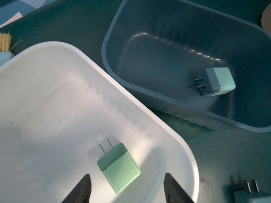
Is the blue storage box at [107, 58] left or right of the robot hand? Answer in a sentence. The blue storage box at [107, 58] lies to the gripper's left.
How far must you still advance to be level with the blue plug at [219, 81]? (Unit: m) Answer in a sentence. In the gripper's forward direction, the gap from the tips to the blue plug at [219, 81] measures 0.121 metres.
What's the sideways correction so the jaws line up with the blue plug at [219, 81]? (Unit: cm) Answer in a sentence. The left/right gap between the gripper fingers and the blue plug at [219, 81] measures 14.8 centimetres right.
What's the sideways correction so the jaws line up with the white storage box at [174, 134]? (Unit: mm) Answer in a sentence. Measured sideways from the fingers, the position of the white storage box at [174, 134] is 47 millimetres right.
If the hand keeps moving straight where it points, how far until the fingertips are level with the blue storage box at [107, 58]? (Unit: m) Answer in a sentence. The forward offset of the blue storage box at [107, 58] from the gripper's fingertips along the tool axis is 0.092 metres.
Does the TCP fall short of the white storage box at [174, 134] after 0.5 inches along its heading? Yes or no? yes
